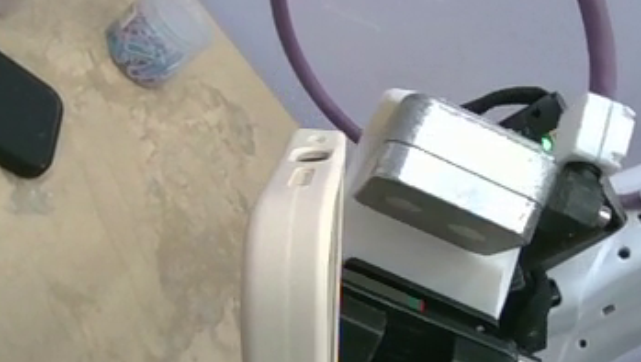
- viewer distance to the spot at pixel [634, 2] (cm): 69.2
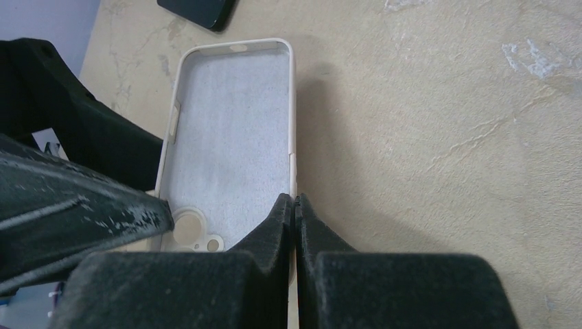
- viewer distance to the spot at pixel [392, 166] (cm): 16.9
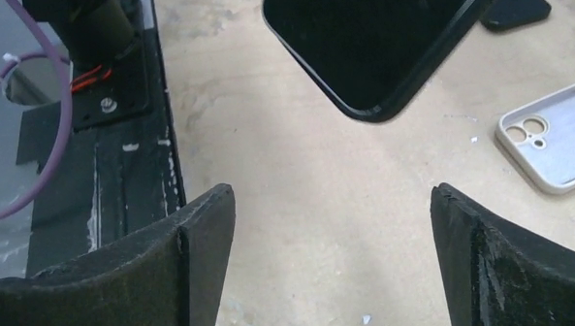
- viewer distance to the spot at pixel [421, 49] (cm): 13.0
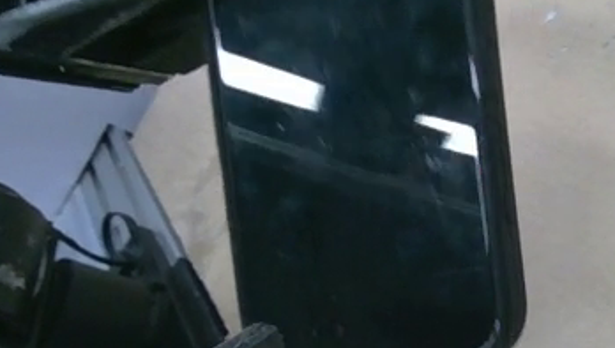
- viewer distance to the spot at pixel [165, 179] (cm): 61.4
